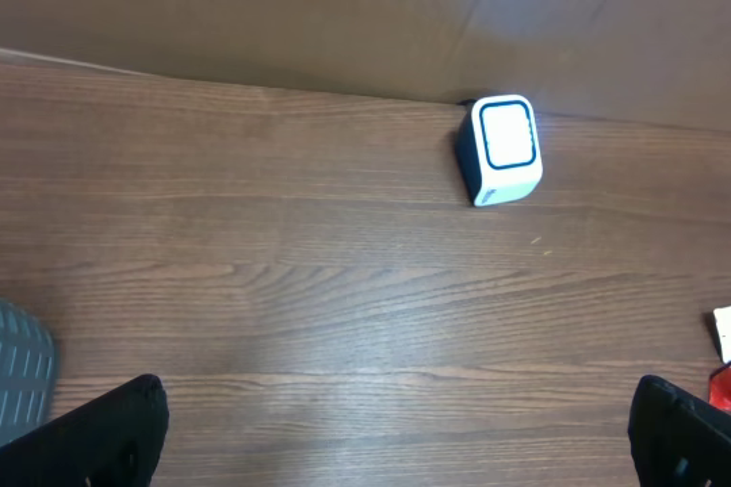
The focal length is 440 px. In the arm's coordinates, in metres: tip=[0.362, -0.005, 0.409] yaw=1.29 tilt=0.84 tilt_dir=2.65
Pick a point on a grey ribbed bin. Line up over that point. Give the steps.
Grey ribbed bin: pixel (6, 351)
Spot straight below the gripper: (305, 407)
Gap right in the image ~ -0.239 m
Gap up in the image ~ 0.038 m
Image right, in the arm's axes = (cos(yaw), sin(yaw)) = (cos(1.29), sin(1.29)) = (0.277, 0.961)
Image up, in the arm's axes = (-sin(yaw), cos(yaw)) = (-0.961, 0.277)
Move = gap right * image right + gap up * image up = -0.239 * (0.277, 0.961) + 0.038 * (-0.961, 0.277) = (-0.103, -0.219) m
Goal = tip + move = (0.362, -0.005) + (-0.103, -0.219) = (0.259, -0.224) m
Distance to move = sqrt((-0.103)**2 + (-0.219)**2) = 0.242 m
Lined up before moving (within 0.02 m)? 0.242 >= 0.02, so no
